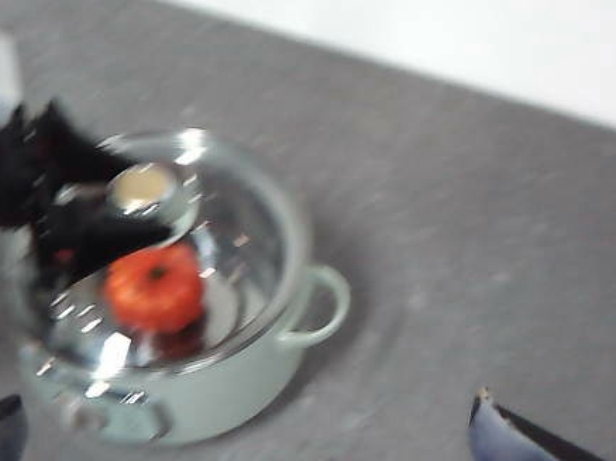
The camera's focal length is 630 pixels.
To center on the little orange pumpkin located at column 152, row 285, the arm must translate left.
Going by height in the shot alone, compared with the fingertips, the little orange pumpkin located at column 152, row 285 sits higher.
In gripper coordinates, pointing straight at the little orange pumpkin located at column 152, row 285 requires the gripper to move down.
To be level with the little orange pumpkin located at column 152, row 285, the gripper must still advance 0.348 meters.
